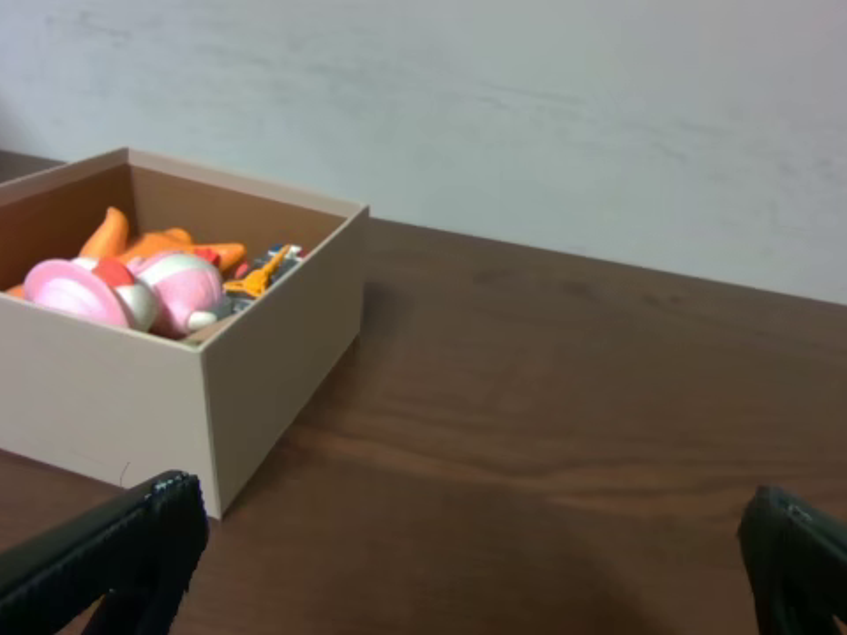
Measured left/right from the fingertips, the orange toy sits 0.215 m to the left.
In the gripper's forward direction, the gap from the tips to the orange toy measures 0.251 m.
